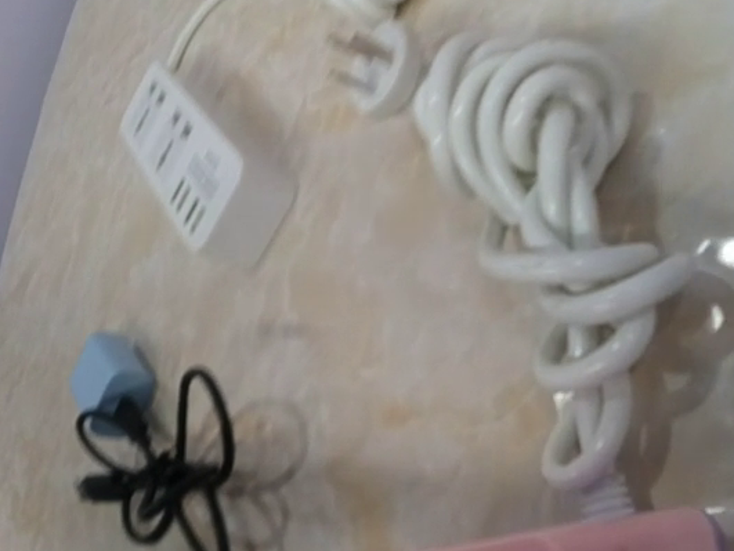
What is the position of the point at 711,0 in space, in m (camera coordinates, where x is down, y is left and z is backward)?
(-0.082, -0.103, -0.189)

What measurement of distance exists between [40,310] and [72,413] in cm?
12.7

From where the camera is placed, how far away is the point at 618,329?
167 mm

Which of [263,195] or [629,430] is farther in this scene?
[263,195]

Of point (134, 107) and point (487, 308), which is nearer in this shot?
point (487, 308)

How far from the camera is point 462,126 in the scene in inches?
7.67

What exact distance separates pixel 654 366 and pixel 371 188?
0.453 feet

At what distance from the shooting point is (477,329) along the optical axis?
227 mm

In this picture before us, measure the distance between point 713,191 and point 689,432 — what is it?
6.5 cm

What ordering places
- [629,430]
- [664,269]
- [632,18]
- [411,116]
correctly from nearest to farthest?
[664,269] < [629,430] < [632,18] < [411,116]

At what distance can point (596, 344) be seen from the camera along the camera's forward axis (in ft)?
0.569

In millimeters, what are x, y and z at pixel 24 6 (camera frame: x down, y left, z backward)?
(-298, 383, -713)

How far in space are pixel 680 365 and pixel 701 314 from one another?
1.5 centimetres

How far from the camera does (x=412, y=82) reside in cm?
25.2

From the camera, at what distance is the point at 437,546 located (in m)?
0.218

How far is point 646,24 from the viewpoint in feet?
0.670

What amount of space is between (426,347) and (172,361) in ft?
0.569

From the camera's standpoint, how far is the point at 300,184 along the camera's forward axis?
1.033 ft

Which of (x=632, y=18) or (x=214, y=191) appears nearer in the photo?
(x=632, y=18)

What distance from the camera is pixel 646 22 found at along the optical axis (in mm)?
204

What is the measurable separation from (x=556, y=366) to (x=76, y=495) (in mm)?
352

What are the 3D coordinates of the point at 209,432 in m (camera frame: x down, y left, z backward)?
(0.074, 0.074, -0.323)

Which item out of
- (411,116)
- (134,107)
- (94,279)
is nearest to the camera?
(411,116)
